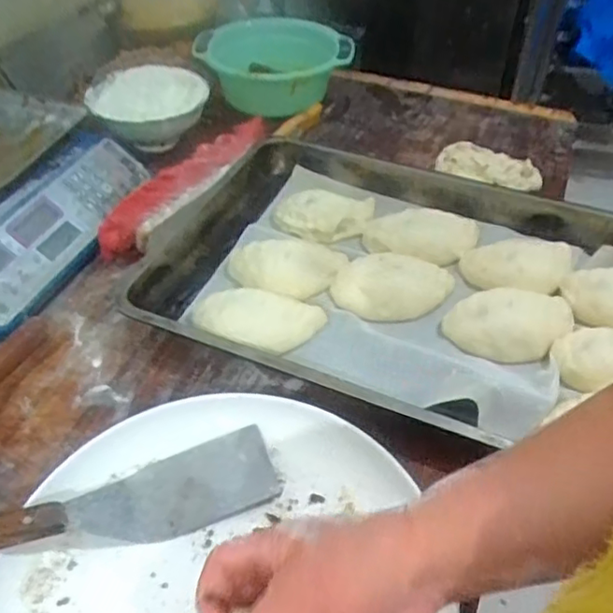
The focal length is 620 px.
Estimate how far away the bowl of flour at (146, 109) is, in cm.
90.8
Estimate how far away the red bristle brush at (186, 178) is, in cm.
81.8
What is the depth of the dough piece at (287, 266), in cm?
70.9
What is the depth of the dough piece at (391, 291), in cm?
69.2
